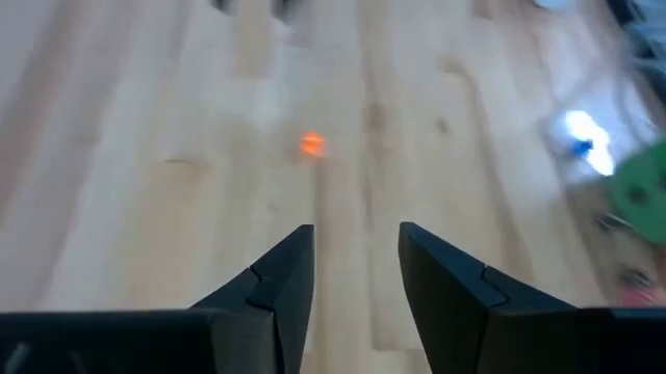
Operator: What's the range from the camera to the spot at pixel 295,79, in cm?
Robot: 33.2 centimetres
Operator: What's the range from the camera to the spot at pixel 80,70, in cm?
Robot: 30.3 centimetres
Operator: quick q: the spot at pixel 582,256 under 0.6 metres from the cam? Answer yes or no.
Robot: yes
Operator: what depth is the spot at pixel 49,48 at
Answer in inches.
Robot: 12.1 inches
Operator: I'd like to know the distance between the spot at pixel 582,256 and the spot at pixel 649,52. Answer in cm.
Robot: 30.6 centimetres
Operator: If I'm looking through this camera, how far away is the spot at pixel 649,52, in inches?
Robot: 16.2 inches
